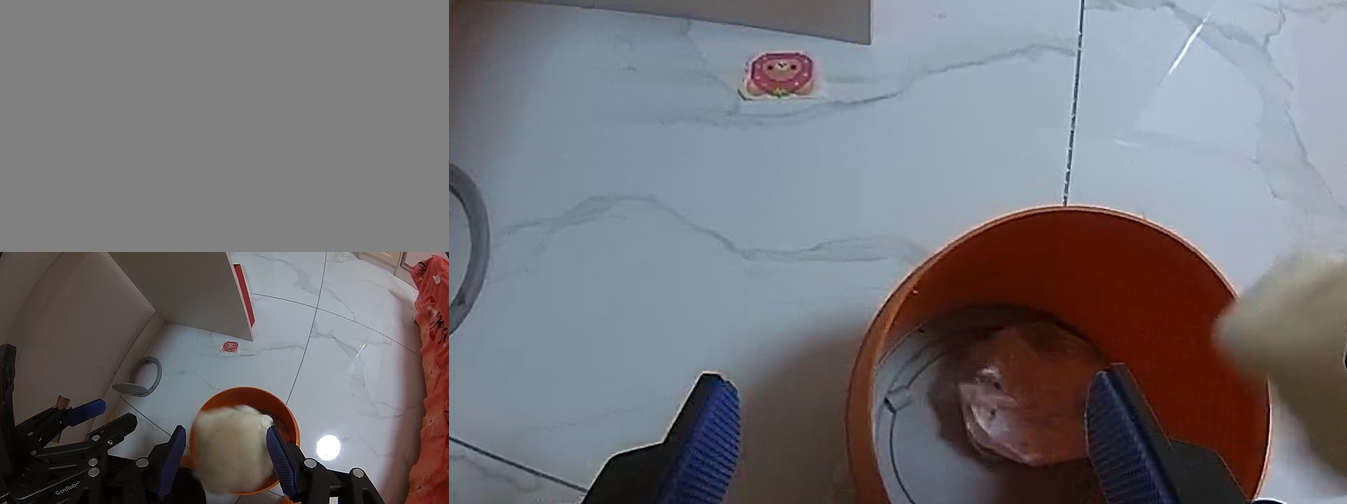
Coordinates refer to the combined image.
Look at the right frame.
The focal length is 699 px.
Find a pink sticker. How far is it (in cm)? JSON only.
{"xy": [781, 75], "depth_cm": 69.4}
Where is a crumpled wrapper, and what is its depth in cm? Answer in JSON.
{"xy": [1014, 398], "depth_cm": 53.5}
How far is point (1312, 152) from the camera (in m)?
0.694
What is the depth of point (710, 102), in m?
0.680
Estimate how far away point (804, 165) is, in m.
0.659
